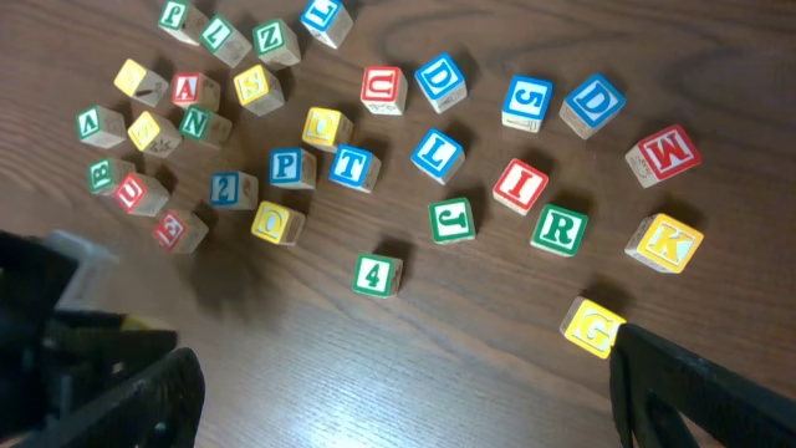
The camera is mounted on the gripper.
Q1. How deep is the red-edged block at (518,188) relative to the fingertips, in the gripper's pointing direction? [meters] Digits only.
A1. 0.206

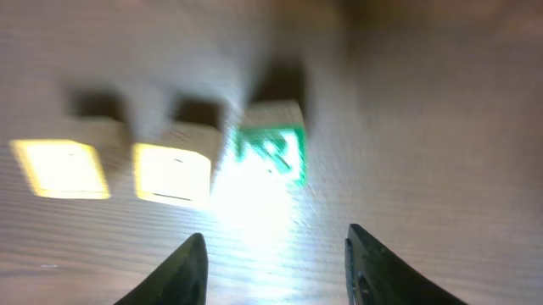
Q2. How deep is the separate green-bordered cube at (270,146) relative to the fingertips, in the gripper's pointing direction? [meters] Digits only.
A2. 0.038

